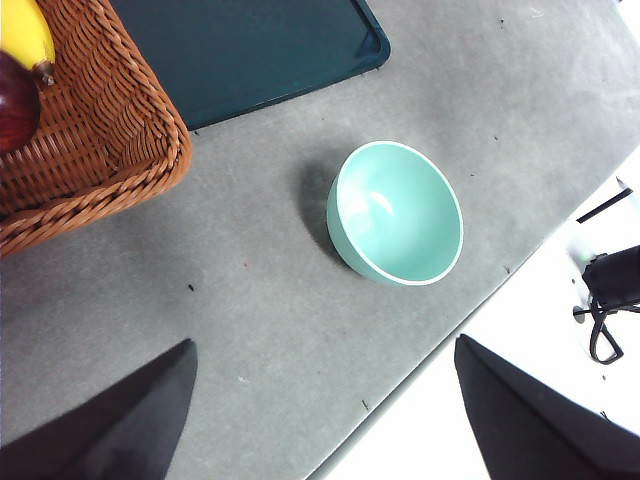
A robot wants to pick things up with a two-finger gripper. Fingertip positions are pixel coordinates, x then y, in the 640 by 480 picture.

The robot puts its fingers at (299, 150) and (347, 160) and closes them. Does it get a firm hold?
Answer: No

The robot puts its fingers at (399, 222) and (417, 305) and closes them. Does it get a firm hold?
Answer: Yes

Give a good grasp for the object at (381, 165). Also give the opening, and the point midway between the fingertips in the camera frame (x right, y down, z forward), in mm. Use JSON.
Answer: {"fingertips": [[298, 206], [349, 218]], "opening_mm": 44, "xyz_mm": [-2, -22, 354]}

